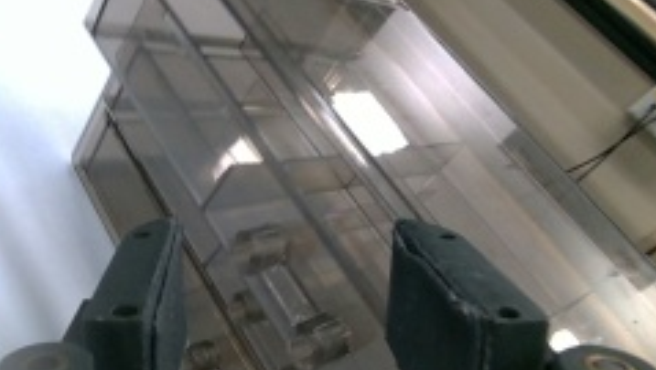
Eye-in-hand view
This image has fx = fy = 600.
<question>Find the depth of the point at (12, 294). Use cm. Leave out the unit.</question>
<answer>18.5</answer>
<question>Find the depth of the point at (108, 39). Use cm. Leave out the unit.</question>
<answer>18.2</answer>
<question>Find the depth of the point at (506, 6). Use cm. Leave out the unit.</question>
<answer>134.0</answer>
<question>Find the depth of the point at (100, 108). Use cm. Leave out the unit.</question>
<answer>22.0</answer>
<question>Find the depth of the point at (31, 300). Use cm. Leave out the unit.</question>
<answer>18.8</answer>
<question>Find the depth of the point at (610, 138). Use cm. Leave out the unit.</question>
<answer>127.0</answer>
